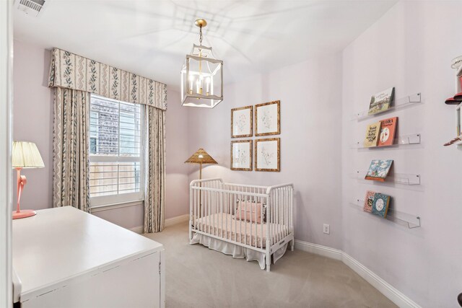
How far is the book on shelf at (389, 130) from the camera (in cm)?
194.8
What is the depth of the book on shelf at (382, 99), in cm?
200.7
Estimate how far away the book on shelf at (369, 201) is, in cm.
212.5
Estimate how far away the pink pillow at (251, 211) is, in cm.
298.8
